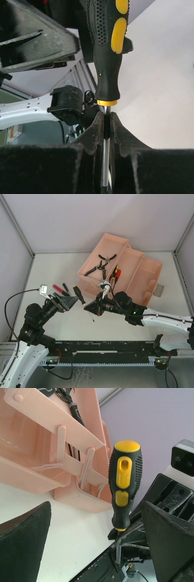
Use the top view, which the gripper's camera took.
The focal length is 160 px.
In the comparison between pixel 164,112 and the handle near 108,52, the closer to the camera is the handle near 108,52.
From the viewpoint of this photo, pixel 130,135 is nine centimetres away.
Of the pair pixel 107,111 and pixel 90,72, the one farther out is pixel 90,72.
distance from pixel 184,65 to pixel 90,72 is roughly thirty-four centimetres
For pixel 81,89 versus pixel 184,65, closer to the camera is pixel 184,65.
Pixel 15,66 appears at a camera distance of fourteen centimetres.
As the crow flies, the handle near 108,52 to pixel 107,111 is five centimetres.
